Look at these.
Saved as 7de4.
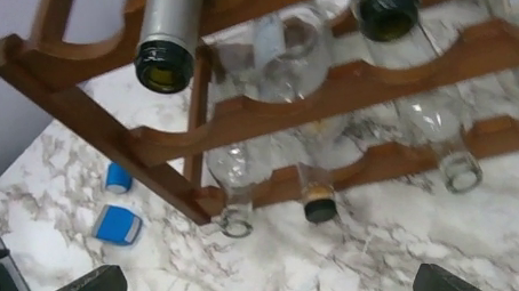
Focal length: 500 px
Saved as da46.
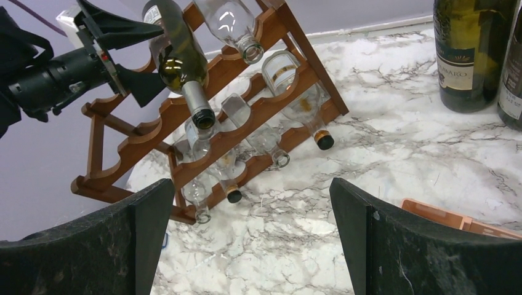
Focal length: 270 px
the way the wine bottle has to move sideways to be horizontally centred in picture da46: right.
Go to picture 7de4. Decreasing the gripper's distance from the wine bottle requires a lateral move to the right.
